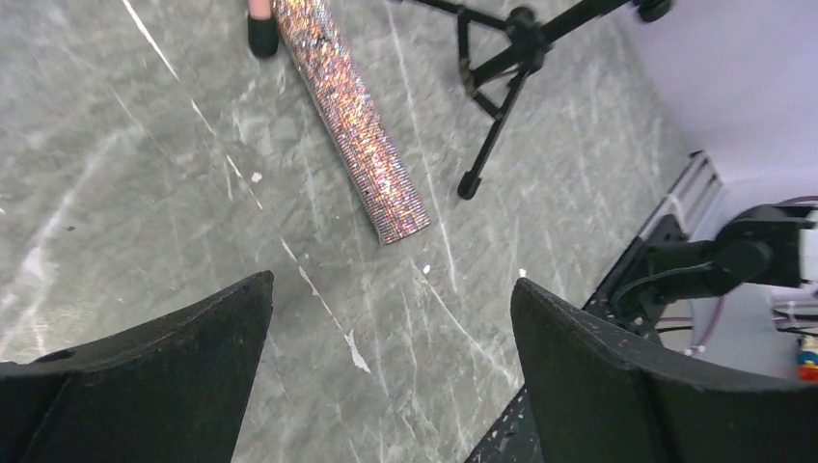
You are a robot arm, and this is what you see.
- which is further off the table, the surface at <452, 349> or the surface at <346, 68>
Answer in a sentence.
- It's the surface at <346, 68>.
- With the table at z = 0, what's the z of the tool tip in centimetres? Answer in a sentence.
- The drop is 14.0 centimetres.
